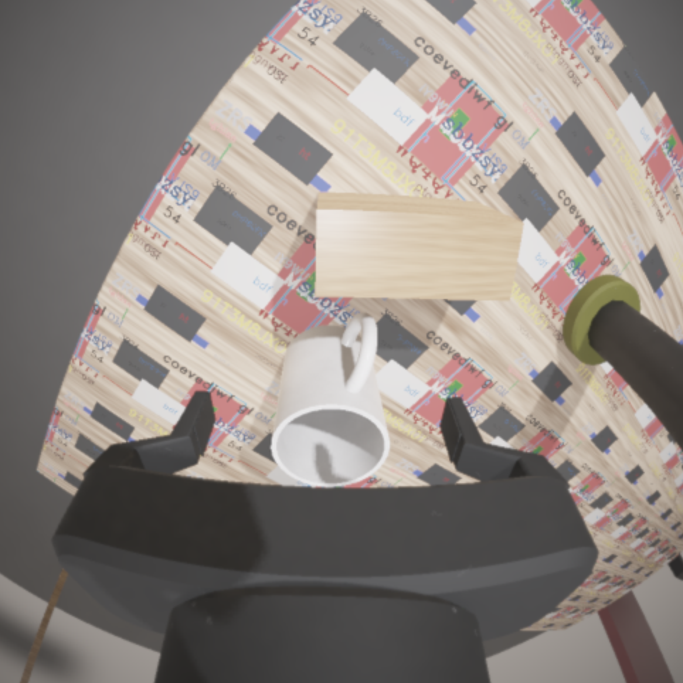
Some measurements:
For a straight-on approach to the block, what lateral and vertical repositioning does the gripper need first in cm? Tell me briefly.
Before approaching the block, the arm must first move 4.6cm to the right and 3.3cm up.
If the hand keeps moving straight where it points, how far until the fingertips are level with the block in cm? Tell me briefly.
The approach depth from the fingertips to the block is about 9.4cm.
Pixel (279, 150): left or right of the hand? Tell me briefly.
The lateral correction needed for pixel (279, 150) is to the left.
